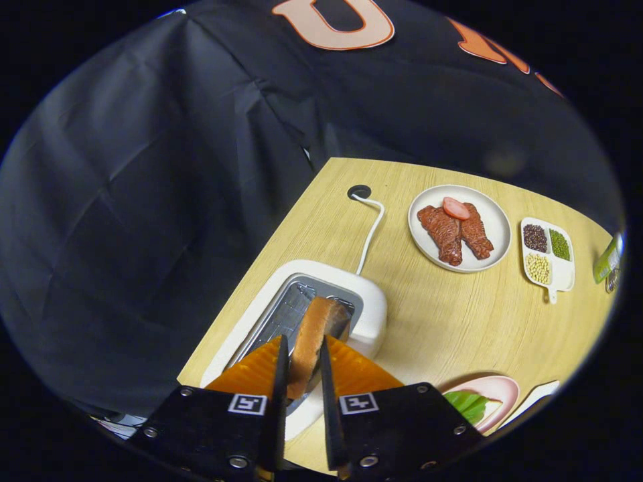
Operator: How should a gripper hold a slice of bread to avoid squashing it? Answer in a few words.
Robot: Gently, with light pressure
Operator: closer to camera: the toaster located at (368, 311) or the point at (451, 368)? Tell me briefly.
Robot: The toaster located at (368, 311) is closer.
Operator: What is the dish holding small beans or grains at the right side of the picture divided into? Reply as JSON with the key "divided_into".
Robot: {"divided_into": "compartments"}
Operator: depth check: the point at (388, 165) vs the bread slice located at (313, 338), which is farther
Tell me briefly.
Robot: The point at (388, 165) sits farther back.
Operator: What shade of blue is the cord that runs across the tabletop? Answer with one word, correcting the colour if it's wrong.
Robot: White
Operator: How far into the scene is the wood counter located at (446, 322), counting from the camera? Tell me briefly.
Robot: 0.278 m.
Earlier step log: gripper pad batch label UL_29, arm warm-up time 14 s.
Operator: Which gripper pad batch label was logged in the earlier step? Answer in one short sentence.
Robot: The gripper pad batch label was UL_29.
